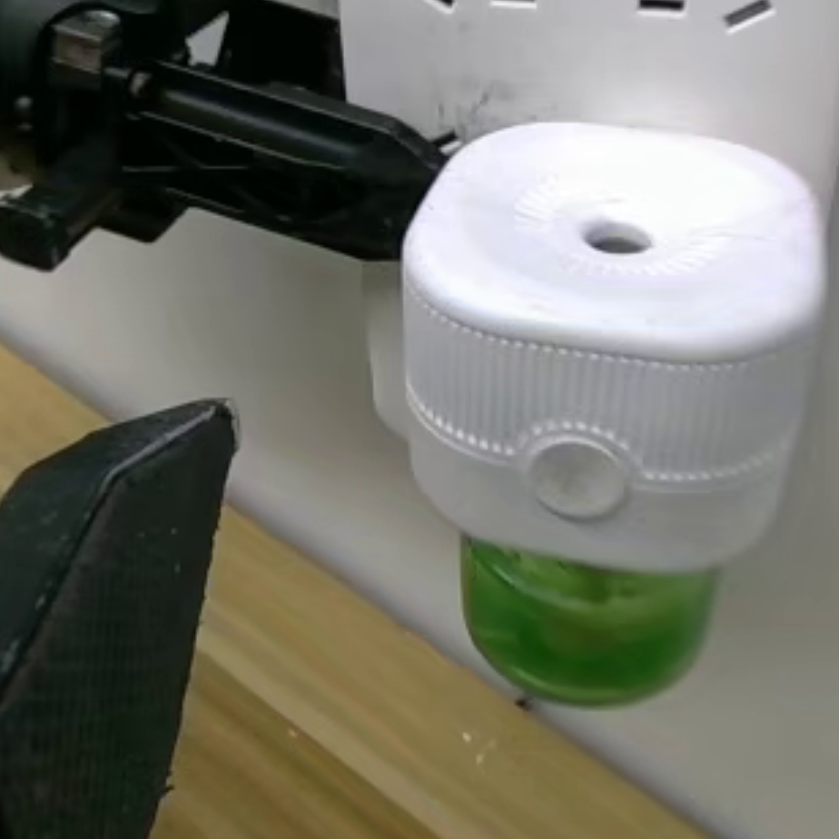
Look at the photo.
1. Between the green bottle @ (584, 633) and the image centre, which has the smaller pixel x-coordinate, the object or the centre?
the centre
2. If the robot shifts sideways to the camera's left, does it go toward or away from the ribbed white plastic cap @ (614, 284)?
away from
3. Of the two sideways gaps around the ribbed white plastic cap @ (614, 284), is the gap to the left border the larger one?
yes
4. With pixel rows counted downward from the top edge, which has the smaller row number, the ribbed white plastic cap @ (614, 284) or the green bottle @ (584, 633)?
the ribbed white plastic cap
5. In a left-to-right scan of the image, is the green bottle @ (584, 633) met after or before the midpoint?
after
